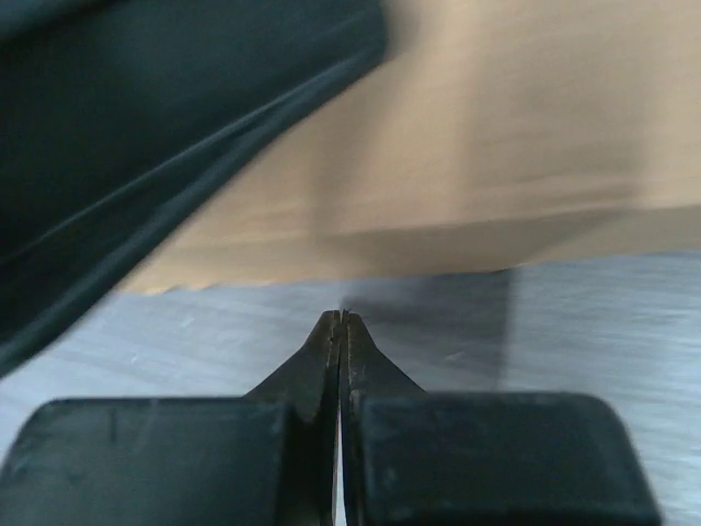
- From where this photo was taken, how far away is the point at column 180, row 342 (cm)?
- 19.2 cm
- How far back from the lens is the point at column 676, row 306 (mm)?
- 113 mm
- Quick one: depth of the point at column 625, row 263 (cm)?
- 11.7 cm
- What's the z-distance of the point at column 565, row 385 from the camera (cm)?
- 12.5 cm
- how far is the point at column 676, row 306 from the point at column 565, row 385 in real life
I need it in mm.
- 36 mm
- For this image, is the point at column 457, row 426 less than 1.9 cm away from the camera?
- no
